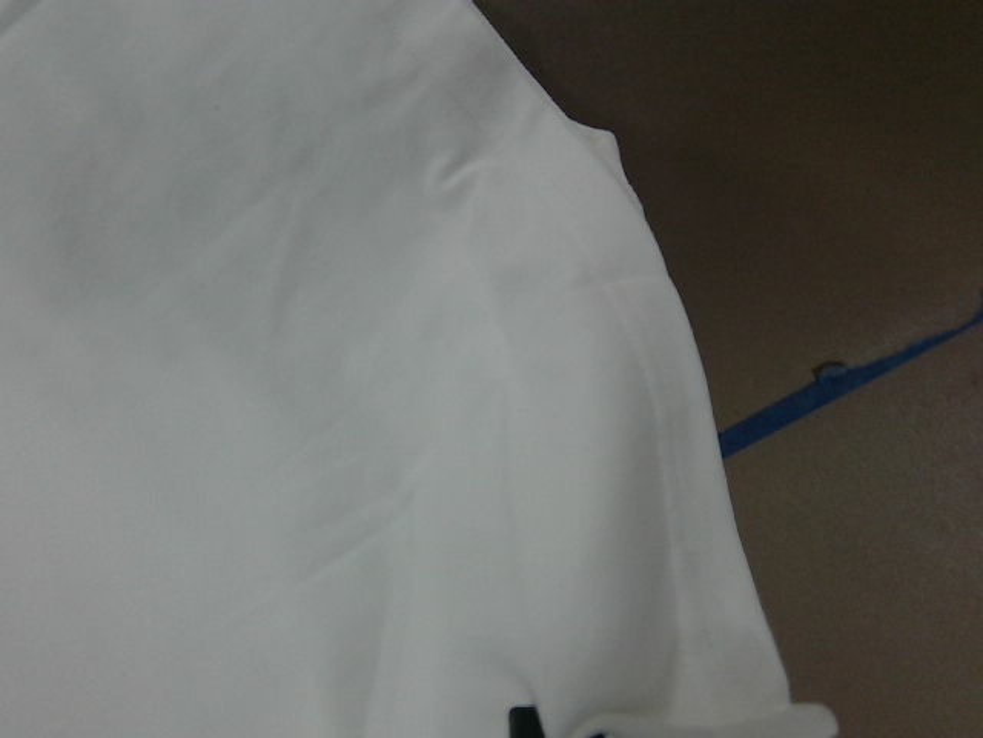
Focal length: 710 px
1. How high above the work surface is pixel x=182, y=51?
~0 mm.
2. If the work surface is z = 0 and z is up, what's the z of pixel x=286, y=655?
~16 mm.
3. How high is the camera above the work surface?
~260 mm.
